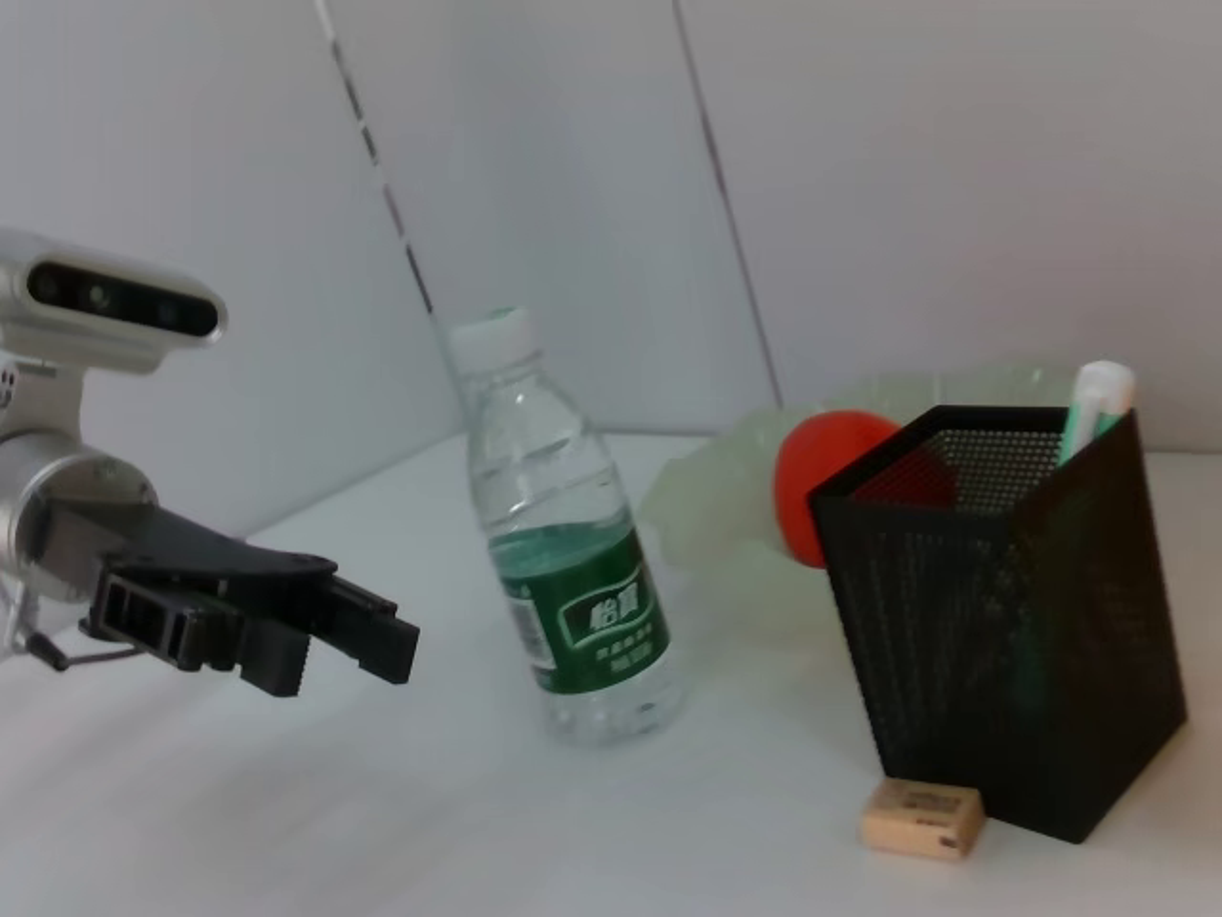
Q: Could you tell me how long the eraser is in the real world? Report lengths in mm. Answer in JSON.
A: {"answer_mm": 36}
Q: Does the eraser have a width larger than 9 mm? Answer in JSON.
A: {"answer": true}
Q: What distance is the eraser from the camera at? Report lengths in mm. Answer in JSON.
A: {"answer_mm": 355}
